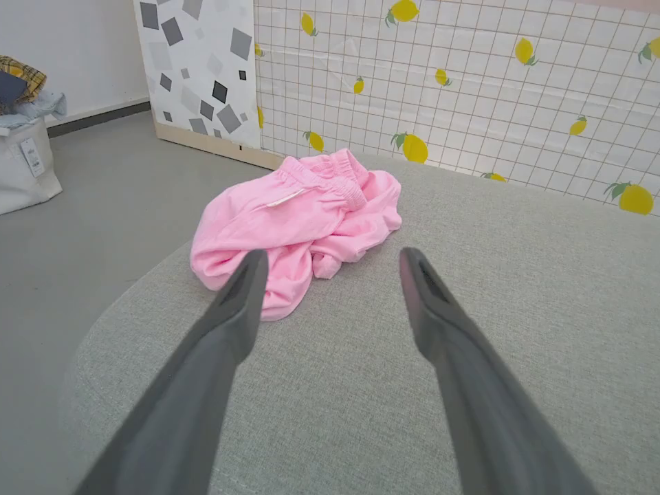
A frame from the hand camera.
<question>Please tell me the depth of the surface at column 419, row 389 as seen from the camera. [meters] No need to be exact. Return JSON.</question>
<answer>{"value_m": 0.23}</answer>
<question>the surface at column 333, row 86 further from lens than the surface at column 195, row 170
Return JSON.</question>
<answer>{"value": false}</answer>
<question>What is the distance between the camera and the surface at column 236, row 108? [meters] No need to be exact. Return JSON.</question>
<answer>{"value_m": 1.18}</answer>
